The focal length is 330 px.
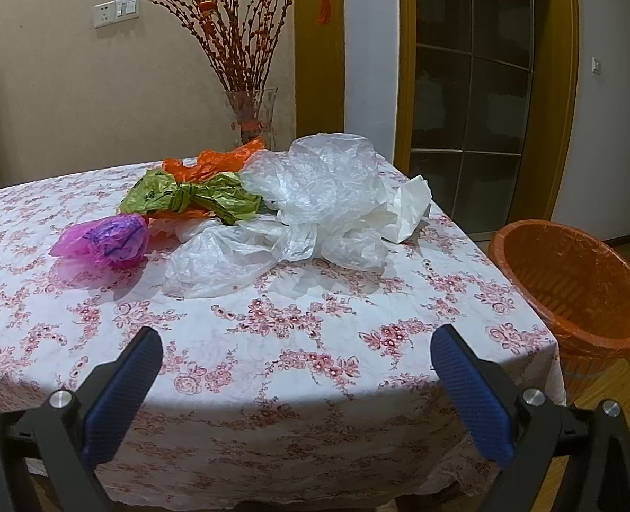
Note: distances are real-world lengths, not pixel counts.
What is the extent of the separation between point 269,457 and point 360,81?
1.070 m

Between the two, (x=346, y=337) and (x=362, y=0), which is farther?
(x=362, y=0)

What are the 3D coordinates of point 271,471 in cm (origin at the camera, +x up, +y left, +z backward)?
(-21.3, 4.0, -26.8)

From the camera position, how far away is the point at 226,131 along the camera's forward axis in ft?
3.316

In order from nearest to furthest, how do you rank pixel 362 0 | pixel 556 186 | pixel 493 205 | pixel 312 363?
pixel 312 363 → pixel 362 0 → pixel 556 186 → pixel 493 205

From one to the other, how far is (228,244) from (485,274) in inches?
10.59

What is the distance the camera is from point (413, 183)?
368 millimetres

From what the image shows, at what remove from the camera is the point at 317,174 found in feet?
1.117

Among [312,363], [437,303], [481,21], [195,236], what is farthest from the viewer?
[481,21]

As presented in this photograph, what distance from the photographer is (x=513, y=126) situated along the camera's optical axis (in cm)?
145.6

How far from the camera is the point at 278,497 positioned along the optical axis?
0.334 m

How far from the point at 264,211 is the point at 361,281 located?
0.133 meters

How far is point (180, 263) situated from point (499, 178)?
182.9 cm

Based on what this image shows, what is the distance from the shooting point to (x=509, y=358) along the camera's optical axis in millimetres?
219

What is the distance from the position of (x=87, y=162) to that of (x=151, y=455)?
43.78 inches

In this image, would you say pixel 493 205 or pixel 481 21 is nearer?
pixel 481 21

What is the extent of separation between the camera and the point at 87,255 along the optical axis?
10.72 inches

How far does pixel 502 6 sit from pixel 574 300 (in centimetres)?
154.7

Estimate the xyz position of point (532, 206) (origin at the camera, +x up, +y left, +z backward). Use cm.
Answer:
(25.8, -122.9, -152.5)

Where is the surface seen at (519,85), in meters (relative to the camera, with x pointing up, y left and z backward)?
(0.899, -1.124, -1.329)

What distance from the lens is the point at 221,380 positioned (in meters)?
0.206

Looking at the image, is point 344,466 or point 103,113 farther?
point 103,113

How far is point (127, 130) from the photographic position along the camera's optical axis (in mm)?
925
